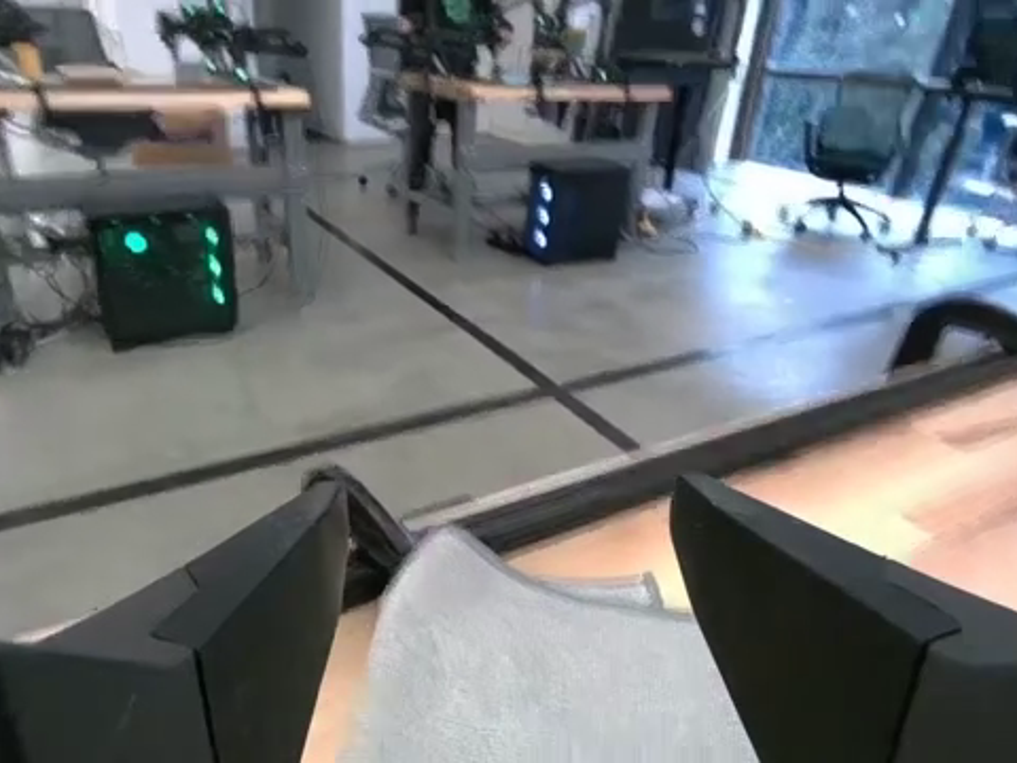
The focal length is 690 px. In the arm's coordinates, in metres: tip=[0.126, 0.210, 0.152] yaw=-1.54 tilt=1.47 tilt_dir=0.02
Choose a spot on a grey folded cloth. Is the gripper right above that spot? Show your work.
Grey folded cloth: at (543, 668)
Where the gripper would land: below the picture
Offset right in the picture ≈ 0.039 m
Offset up in the picture ≈ 0.108 m
Picture right, in the arm's axes = (cos(yaw), sin(yaw)) = (cos(-1.54), sin(-1.54)) = (0.031, -1.000)
Picture up, in the arm's axes = (-sin(yaw), cos(yaw)) = (1.000, 0.031)
Move = offset right × picture right + offset up × picture up = 0.039 × (0.031, -1.000) + 0.108 × (1.000, 0.031) = (0.109, -0.036) m
New position = tip + move = (0.126, 0.210) + (0.109, -0.036) = (0.235, 0.174) m
Length of the move = √(0.109² + (-0.036)²) = 0.115 m
Lined up (within 0.02 m)? 0.115 ≥ 0.02, so no
